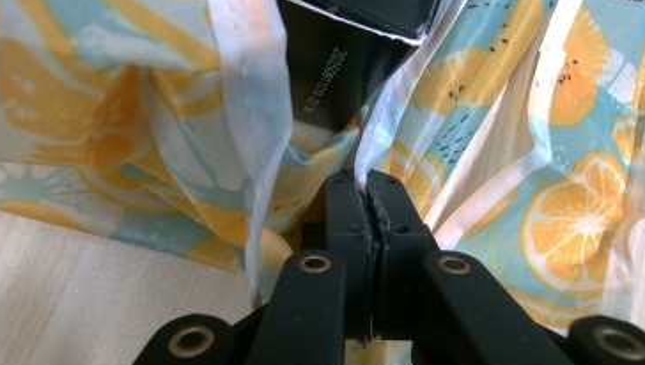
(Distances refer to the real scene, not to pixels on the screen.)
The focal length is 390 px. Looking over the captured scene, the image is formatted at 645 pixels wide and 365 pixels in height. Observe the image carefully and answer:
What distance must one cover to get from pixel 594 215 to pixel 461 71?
65mm

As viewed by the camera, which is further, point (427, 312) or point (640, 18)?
point (640, 18)

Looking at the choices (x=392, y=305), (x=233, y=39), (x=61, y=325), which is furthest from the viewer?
(x=61, y=325)

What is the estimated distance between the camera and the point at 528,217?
0.397 feet

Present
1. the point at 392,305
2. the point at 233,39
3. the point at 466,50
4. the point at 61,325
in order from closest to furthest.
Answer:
the point at 233,39 → the point at 392,305 → the point at 61,325 → the point at 466,50

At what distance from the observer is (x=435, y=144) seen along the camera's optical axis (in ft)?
0.341

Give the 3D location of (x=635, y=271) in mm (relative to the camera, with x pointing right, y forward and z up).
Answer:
(105, 127, -30)

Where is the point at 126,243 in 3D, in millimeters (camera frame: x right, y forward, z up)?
(-53, 104, -17)

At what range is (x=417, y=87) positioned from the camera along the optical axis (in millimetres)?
112

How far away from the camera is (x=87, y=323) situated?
0.327 feet

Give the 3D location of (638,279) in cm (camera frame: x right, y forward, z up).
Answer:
(10.6, 12.7, -3.2)

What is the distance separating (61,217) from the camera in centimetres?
10.1

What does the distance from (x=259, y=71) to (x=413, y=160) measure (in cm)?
5.6

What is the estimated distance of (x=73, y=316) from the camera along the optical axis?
0.326ft

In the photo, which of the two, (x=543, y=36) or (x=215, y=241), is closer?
(x=215, y=241)

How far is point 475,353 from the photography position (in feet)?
0.164

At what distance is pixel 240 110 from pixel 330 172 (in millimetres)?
44

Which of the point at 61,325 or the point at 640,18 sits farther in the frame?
the point at 640,18

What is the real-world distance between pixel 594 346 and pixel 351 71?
0.071m

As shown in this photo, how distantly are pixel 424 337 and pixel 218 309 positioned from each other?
5.9 cm

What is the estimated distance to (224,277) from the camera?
10.8 centimetres

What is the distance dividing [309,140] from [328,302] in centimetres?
5.1

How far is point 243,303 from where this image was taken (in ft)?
0.350
